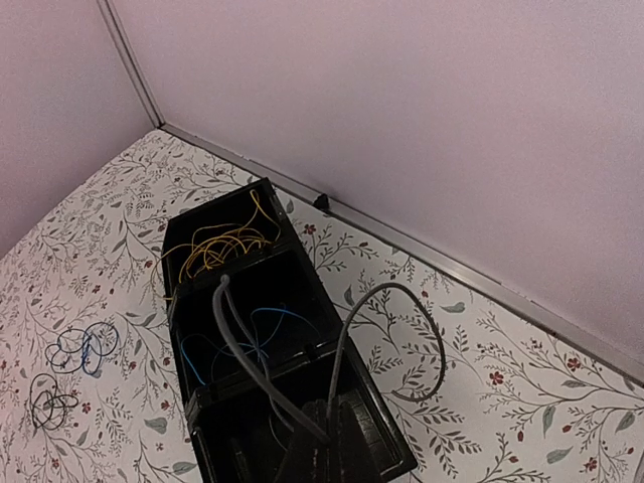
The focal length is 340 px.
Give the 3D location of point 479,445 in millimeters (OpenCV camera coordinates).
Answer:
(145, 190, 256)

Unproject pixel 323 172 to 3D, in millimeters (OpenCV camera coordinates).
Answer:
(0, -97, 492)

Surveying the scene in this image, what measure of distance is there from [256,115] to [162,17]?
0.927ft

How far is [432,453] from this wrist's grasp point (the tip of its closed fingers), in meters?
0.24

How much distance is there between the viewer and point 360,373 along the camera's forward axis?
9.80 inches

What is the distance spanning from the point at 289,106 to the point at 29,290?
1.955 ft

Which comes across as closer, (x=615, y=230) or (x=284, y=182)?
(x=615, y=230)

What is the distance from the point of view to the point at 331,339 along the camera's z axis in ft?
0.90

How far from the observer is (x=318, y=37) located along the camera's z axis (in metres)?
0.32

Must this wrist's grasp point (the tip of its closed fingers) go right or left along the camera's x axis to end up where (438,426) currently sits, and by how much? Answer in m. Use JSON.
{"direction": "right", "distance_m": 0.106}

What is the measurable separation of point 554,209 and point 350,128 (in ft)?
0.80

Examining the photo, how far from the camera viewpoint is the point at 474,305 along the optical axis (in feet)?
1.15

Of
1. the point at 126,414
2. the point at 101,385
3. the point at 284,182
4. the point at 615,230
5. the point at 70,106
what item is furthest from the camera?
the point at 70,106

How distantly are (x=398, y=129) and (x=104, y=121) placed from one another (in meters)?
0.78

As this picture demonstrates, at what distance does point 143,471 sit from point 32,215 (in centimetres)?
75.1

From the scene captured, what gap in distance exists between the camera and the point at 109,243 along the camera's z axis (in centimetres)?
53.0

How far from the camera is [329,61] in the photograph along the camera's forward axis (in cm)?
33.8

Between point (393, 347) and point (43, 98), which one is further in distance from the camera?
point (43, 98)

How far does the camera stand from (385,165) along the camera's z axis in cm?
39.5

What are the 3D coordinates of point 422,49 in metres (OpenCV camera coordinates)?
(0.085, -0.163, 0.257)

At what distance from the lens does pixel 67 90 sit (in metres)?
0.62

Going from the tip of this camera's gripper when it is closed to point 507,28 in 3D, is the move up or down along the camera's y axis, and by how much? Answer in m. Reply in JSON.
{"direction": "up", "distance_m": 0.206}

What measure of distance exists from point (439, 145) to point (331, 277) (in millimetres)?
196

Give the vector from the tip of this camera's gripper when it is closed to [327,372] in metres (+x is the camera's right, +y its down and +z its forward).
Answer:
(0.002, 0.062, 0.187)

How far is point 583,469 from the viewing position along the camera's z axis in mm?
209

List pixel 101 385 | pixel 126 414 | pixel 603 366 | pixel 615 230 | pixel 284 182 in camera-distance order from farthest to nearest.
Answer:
pixel 284 182 > pixel 101 385 > pixel 126 414 > pixel 603 366 > pixel 615 230

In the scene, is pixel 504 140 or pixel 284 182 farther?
pixel 284 182
